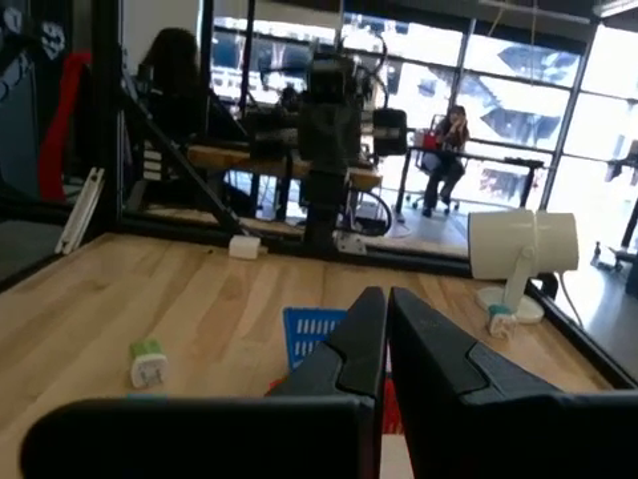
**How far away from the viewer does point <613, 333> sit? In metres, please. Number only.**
2.51

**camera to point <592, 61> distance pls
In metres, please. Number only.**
3.83

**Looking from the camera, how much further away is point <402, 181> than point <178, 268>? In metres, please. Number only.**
3.41

